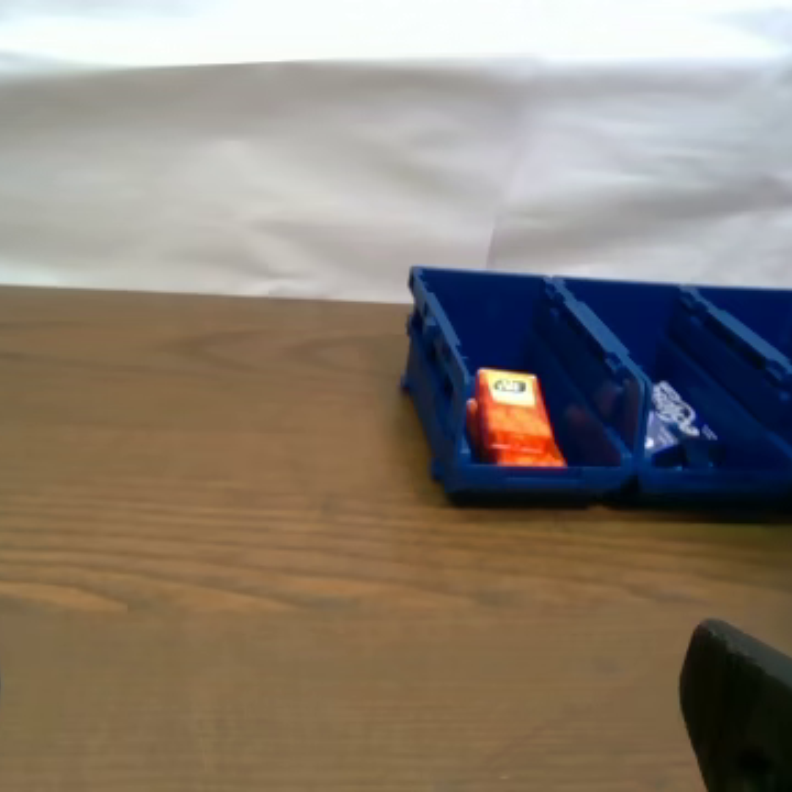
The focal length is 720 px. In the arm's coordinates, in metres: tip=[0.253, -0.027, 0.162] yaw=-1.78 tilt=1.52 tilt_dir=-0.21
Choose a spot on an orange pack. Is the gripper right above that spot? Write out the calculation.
Orange pack: at (507, 419)
Going straight down, the gripper lands: below the picture
Gap right in the picture ≈ 0.096 m
Gap up in the picture ≈ 0.278 m
Picture right, in the arm's axes = (cos(yaw), sin(yaw)) = (cos(-1.78), sin(-1.78)) = (-0.208, -0.978)
Picture up, in the arm's axes = (-sin(yaw), cos(yaw)) = (0.978, -0.208)
Move = gap right × picture right + gap up × picture up = 0.096 × (-0.208, -0.978) + 0.278 × (0.978, -0.208) = (0.252, -0.152) m
New position = tip + move = (0.253, -0.027) + (0.252, -0.152) = (0.505, -0.179) m
Length of the move = √(0.252² + (-0.152)²) = 0.294 m
Lined up (within 0.02 m)? 0.294 ≥ 0.02, so no
